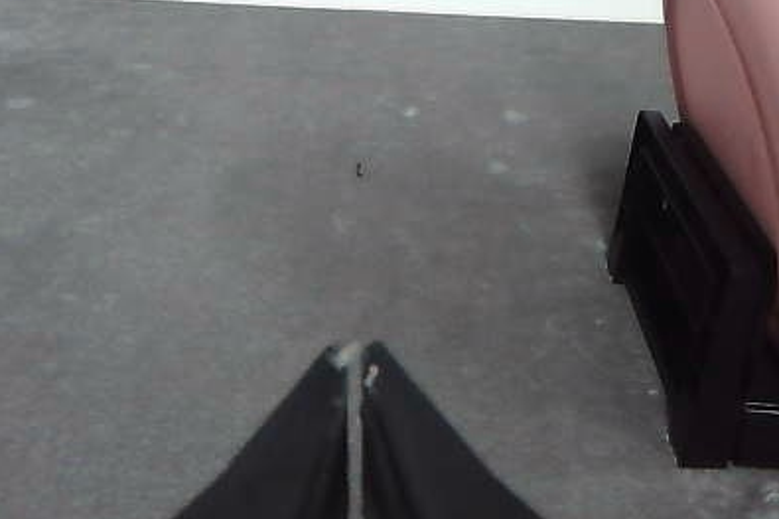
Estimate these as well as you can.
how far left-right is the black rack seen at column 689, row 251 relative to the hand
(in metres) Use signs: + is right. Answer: 0.113
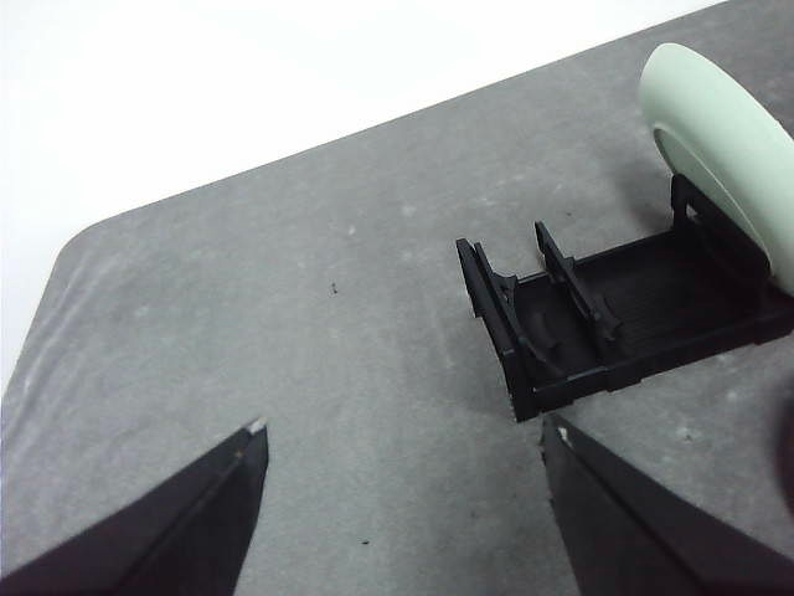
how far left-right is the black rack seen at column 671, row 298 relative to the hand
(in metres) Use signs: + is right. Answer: 0.200
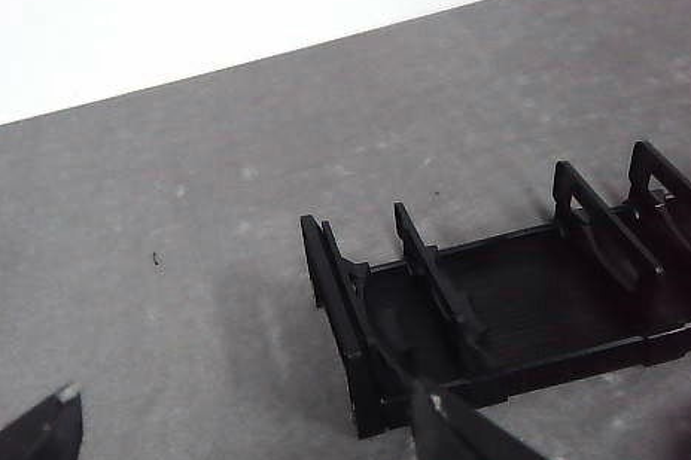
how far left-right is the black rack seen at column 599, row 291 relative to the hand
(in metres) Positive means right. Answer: 0.224
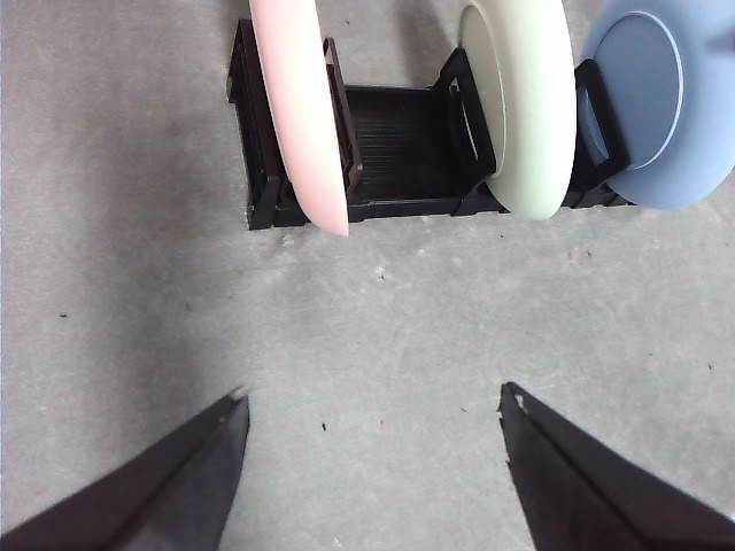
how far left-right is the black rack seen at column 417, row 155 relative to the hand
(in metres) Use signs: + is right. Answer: 0.035
